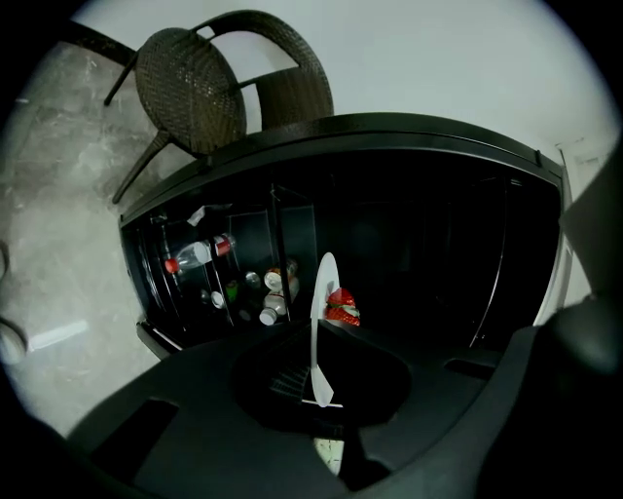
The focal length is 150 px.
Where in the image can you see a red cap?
[172, 265]

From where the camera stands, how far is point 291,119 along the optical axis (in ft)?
1.37

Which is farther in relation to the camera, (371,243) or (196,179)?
(371,243)

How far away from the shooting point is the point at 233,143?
11.9 centimetres

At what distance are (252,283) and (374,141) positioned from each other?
0.42 meters

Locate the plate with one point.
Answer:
(321, 292)

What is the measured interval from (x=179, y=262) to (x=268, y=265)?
0.841 feet

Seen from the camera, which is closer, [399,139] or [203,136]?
[399,139]

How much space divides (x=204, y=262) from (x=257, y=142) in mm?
376

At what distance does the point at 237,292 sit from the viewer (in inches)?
17.65

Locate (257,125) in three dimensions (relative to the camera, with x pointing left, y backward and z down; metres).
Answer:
(0.203, -0.431, -0.457)

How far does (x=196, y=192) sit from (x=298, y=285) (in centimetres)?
37.8

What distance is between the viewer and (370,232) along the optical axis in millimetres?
390

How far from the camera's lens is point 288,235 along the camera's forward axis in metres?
0.44

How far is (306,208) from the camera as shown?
0.41 metres

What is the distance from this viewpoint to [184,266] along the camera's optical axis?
11.83 inches

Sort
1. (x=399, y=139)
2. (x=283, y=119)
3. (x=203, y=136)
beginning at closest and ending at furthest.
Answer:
(x=399, y=139)
(x=203, y=136)
(x=283, y=119)

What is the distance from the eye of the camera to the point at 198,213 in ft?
0.71

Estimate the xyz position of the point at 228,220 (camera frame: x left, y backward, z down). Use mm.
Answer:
(298, -476, -99)
